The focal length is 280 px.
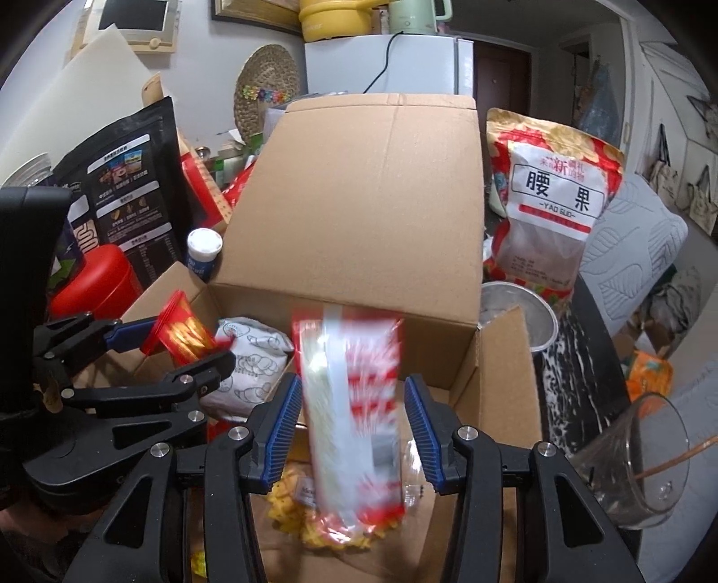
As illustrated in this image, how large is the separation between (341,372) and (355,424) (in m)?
0.024

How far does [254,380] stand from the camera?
208 millimetres

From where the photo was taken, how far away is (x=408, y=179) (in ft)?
0.703

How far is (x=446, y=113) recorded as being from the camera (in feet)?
0.736

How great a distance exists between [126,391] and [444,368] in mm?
219

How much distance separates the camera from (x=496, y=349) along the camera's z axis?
0.147 meters

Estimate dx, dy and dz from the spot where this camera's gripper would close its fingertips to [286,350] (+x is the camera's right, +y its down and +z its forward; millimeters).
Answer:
(-59, 2, 102)

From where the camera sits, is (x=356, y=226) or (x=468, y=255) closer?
(x=468, y=255)

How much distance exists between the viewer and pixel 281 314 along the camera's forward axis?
23.0 centimetres

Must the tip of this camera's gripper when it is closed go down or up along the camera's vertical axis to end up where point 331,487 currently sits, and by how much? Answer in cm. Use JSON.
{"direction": "down", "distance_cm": 3.3}

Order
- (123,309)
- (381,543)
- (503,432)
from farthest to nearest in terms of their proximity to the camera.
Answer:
(123,309) > (381,543) > (503,432)

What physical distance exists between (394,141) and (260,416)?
251 mm

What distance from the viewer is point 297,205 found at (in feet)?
0.755

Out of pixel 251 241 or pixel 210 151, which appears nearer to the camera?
pixel 251 241

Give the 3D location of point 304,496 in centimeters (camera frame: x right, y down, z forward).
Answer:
(-3.2, 12.5, 14.8)

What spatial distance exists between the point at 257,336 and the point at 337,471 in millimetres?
158

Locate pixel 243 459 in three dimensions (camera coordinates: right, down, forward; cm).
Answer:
(-3.2, 4.5, 6.7)

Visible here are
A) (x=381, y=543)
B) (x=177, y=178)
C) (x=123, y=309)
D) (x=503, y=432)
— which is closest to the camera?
(x=503, y=432)

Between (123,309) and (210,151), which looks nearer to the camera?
(123,309)

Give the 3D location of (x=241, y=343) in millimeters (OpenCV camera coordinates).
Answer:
(-95, 31, 220)

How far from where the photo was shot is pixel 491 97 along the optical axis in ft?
7.648

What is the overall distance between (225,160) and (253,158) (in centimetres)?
12.3

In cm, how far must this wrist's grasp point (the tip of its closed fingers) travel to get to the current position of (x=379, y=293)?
8.5

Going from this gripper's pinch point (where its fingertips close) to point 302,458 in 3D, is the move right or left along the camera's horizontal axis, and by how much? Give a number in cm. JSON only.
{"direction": "left", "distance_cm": 3.6}

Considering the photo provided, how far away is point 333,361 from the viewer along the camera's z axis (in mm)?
123

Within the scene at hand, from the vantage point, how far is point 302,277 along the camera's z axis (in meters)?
0.214

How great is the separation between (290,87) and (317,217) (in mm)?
501
